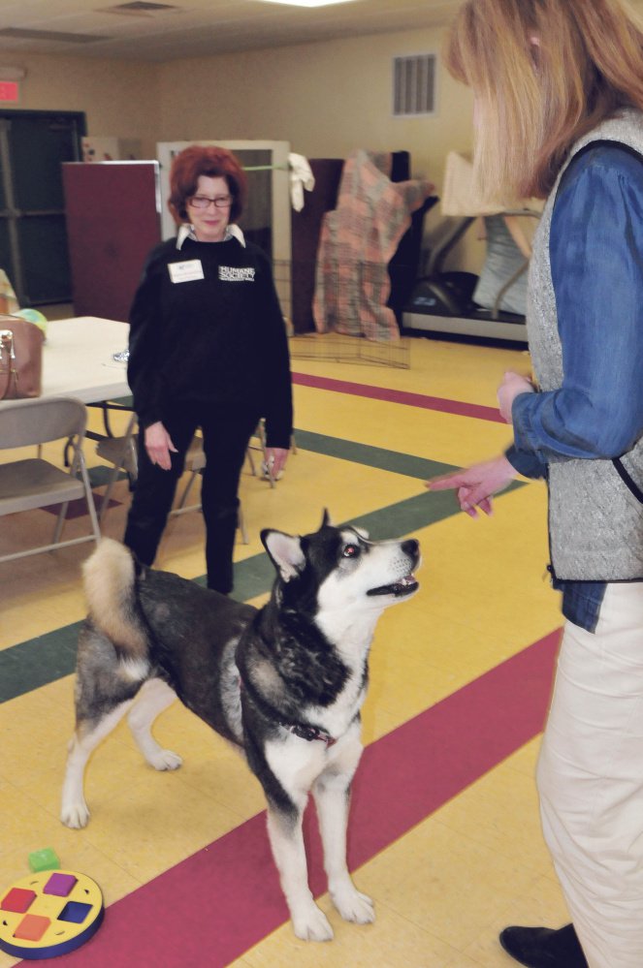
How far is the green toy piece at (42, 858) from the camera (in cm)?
203.9
